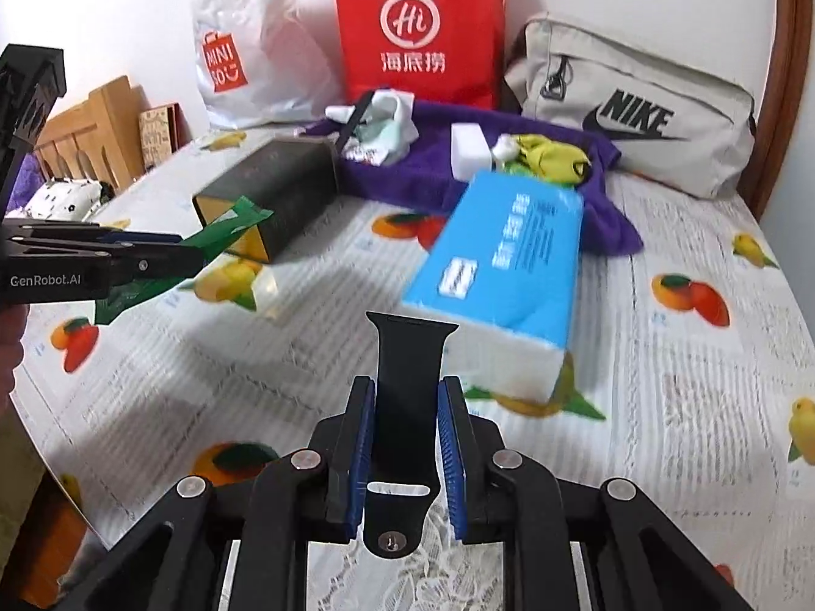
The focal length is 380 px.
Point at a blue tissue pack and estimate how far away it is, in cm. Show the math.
Pixel: (498, 274)
Opposite edges: (423, 266), (574, 298)
Apparent size = √((574 - 423)² + (298 - 266)²) = 154 px
Actual size ≈ 8.3 cm
Distance = focal length · actual size / apparent size = 380 · 8.3 / 154 = 20.5 cm
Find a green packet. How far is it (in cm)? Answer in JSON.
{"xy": [244, 213], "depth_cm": 21.5}
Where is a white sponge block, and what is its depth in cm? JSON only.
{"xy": [467, 145], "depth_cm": 32.4}
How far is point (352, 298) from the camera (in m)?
0.27
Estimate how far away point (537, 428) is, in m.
0.19
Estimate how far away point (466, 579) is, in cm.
13.4
